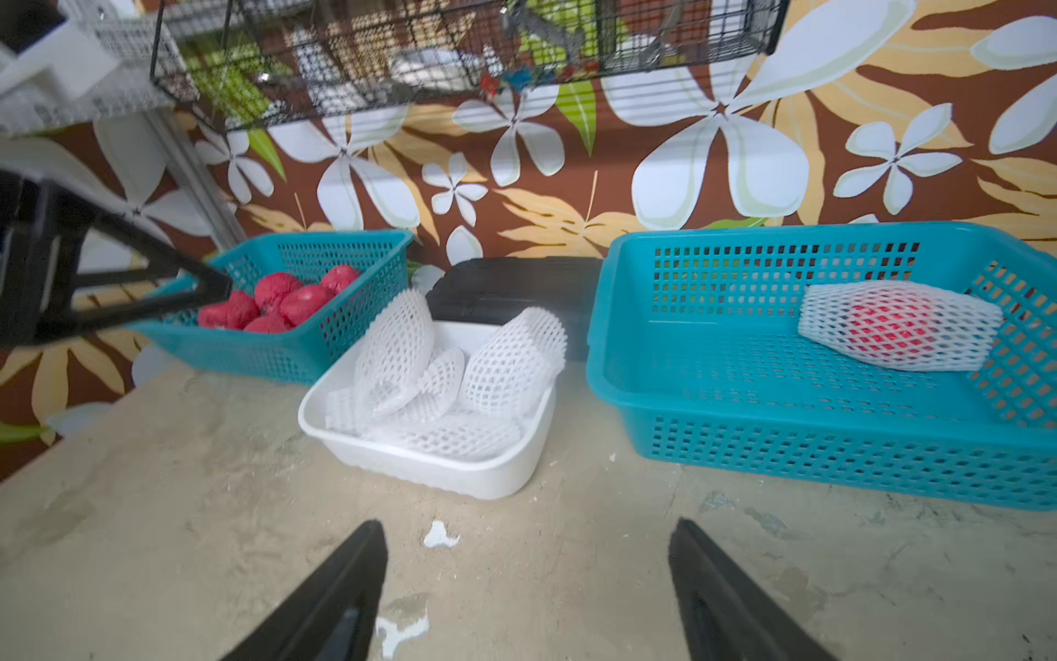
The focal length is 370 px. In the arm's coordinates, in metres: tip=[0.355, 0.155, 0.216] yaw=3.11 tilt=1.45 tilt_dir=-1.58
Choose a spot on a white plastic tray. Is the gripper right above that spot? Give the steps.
White plastic tray: at (493, 478)
Going straight down, the gripper lands: below the image
Error right in the image ≈ -0.050 m
Error up in the image ≈ 0.128 m
Image right, in the arm's axes = (cos(yaw), sin(yaw)) = (cos(3.11), sin(3.11)) = (-1.000, 0.032)
Image up, in the arm's axes = (-sin(yaw), cos(yaw)) = (-0.032, -1.000)
Move = error right × image right + error up × image up = -0.050 × (-1.000, 0.032) + 0.128 × (-0.032, -1.000) = (0.046, -0.130) m
Target = tip + move = (0.355, 0.155) + (0.046, -0.130) = (0.401, 0.025) m
Length of the move = √(0.046² + (-0.130)²) = 0.138 m
Lined up (within 0.02 m)? 0.138 ≥ 0.02, so no
